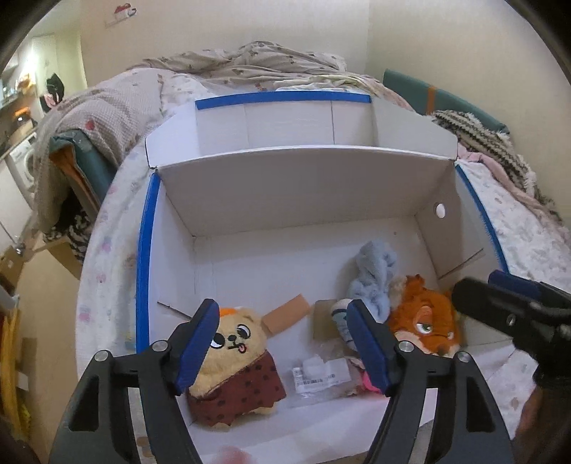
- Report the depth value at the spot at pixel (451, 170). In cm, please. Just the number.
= 20.9
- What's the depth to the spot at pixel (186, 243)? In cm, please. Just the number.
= 23.5
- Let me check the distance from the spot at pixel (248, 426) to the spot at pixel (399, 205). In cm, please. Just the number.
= 31.8
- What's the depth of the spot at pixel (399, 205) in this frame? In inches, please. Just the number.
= 10.8
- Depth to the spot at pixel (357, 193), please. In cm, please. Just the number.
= 24.1
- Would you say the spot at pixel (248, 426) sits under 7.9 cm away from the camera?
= no
